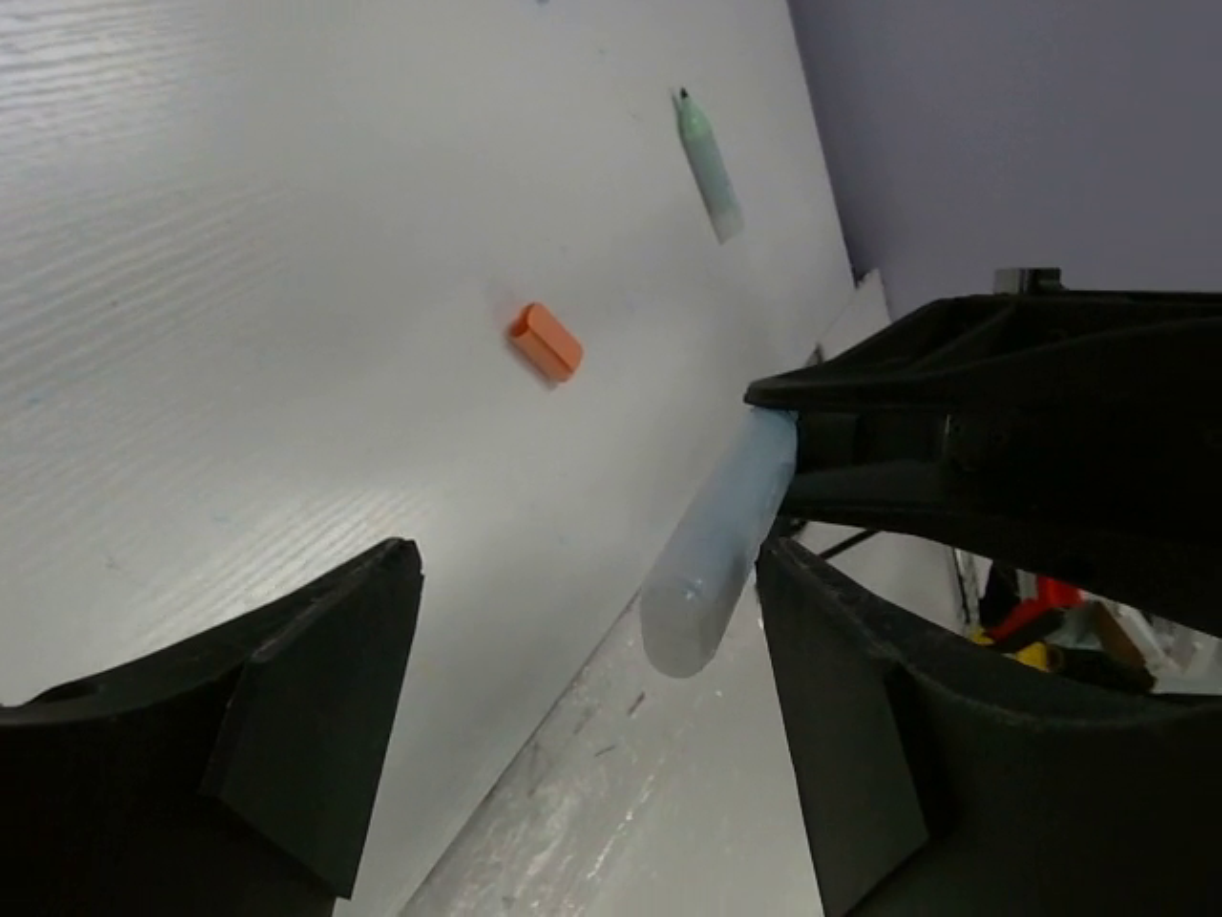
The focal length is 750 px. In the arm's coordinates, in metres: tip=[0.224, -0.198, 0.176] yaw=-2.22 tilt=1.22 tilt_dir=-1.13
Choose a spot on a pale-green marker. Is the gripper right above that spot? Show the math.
Pale-green marker: pixel (697, 138)
Where the gripper would land: (587, 550)
Gap right in the picture ≈ 0.295 m
Gap up in the picture ≈ 0.273 m
Picture right, in the arm's axes = (cos(yaw), sin(yaw)) = (cos(-2.22), sin(-2.22)) = (-0.605, -0.797)
Picture up, in the arm's axes = (-sin(yaw), cos(yaw)) = (0.797, -0.605)
Move = gap right * picture right + gap up * picture up = 0.295 * (-0.605, -0.797) + 0.273 * (0.797, -0.605) = (0.039, -0.400) m
Target = tip + move = (0.224, -0.198) + (0.039, -0.400) = (0.263, -0.598) m
Distance to move = sqrt(0.039^2 + (-0.400)^2) = 0.402 m
Lined up (within 0.02 m)? 0.402 >= 0.02, so no
